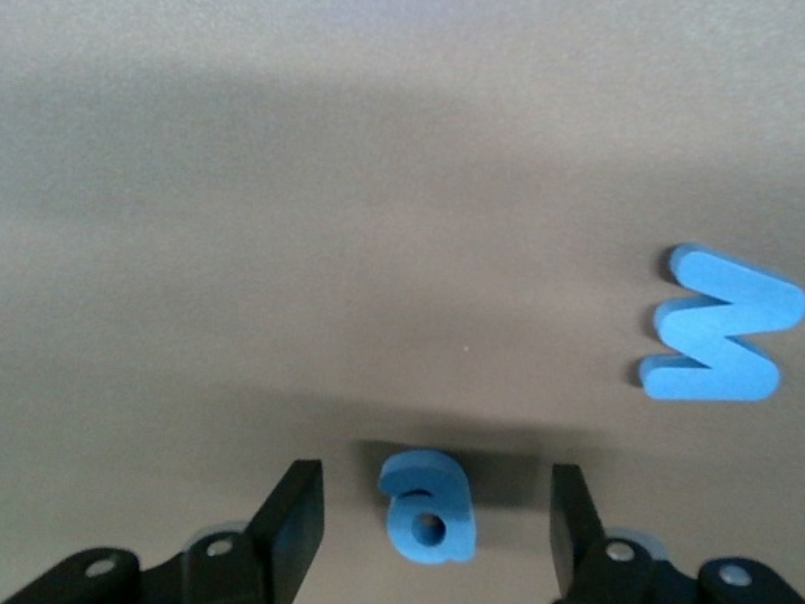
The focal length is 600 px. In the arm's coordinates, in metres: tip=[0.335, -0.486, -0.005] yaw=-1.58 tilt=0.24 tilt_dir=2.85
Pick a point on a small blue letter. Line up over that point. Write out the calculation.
Small blue letter: at (431, 516)
Where the gripper would land: (435, 508)
Offset right in the image ≈ -0.002 m
Offset up in the image ≈ -0.007 m
Image right, in the arm's axes = (cos(yaw), sin(yaw)) = (cos(-1.58), sin(-1.58)) = (-0.009, -1.000)
Image up, in the arm's axes = (-sin(yaw), cos(yaw)) = (1.000, -0.009)
Move = offset right × image right + offset up × image up = -0.002 × (-0.009, -1.000) + (-0.007) × (1.000, -0.009) = (-0.007, 0.002) m
Goal = tip + move = (0.335, -0.486) + (-0.007, 0.002) = (0.328, -0.484) m
Length of the move = √((-0.007)² + 0.002²) = 0.007 m
Lined up before moving (within 0.02 m)? 0.007 < 0.02, so yes
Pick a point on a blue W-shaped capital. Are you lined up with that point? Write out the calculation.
Blue W-shaped capital: at (745, 298)
Where the gripper would land: (435, 508)
Offset right in the image ≈ 0.074 m
Offset up in the image ≈ 0.062 m
Image right, in the arm's axes = (cos(yaw), sin(yaw)) = (cos(-1.58), sin(-1.58)) = (-0.009, -1.000)
Image up, in the arm's axes = (-sin(yaw), cos(yaw)) = (1.000, -0.009)
Move = offset right × image right + offset up × image up = 0.074 × (-0.009, -1.000) + 0.062 × (1.000, -0.009) = (0.061, -0.075) m
Goal = tip + move = (0.335, -0.486) + (0.061, -0.075) = (0.396, -0.561) m
Length of the move = √(0.061² + (-0.075)²) = 0.097 m
Lined up (within 0.02 m)? 0.097 ≥ 0.02, so no
